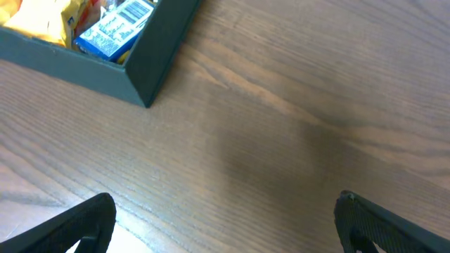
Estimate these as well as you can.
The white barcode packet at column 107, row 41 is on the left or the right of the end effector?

left

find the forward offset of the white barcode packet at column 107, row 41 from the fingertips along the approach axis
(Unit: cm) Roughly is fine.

13 centimeters

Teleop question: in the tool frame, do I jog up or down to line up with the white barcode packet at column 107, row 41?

up

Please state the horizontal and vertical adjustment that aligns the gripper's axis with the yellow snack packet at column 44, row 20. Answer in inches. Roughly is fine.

left by 6 inches; up by 3 inches

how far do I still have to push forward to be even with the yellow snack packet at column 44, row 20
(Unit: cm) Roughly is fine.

13 centimeters

